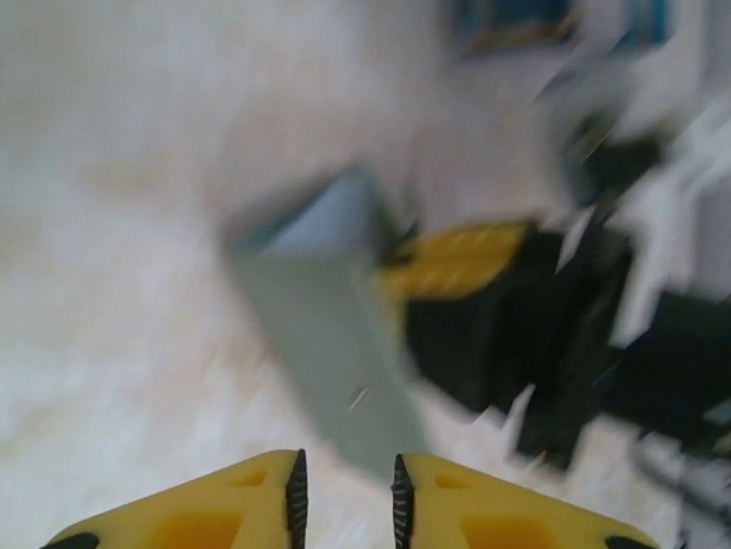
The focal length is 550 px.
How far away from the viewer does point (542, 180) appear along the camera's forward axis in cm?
38.0

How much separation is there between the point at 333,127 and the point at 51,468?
165 mm

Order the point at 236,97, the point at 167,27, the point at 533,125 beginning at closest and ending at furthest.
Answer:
the point at 167,27 → the point at 236,97 → the point at 533,125

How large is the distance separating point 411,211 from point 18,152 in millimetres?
176

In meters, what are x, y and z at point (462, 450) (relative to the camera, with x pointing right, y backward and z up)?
(0.056, -0.320, -0.101)

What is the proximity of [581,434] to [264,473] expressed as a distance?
0.131 metres

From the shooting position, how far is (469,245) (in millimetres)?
229

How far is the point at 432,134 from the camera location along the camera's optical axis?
28.9 cm

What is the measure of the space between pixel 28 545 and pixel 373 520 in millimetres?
155

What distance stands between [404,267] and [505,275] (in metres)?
0.047

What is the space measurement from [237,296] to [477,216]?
6.59 inches

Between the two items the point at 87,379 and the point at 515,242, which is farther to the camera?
the point at 515,242

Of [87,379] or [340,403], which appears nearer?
[87,379]

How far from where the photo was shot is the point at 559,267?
0.198 meters

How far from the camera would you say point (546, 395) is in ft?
0.598

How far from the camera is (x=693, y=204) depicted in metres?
0.676

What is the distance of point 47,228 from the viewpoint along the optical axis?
0.516 feet

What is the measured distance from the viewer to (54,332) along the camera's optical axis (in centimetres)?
16.0

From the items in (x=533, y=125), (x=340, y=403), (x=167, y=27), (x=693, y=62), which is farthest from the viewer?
(x=693, y=62)

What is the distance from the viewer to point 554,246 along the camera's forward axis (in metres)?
0.212

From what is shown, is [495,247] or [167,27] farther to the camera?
[495,247]

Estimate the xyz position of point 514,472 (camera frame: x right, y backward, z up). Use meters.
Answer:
(0.098, -0.367, -0.131)

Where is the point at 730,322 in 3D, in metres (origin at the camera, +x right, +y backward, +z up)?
(0.119, -0.182, -0.016)
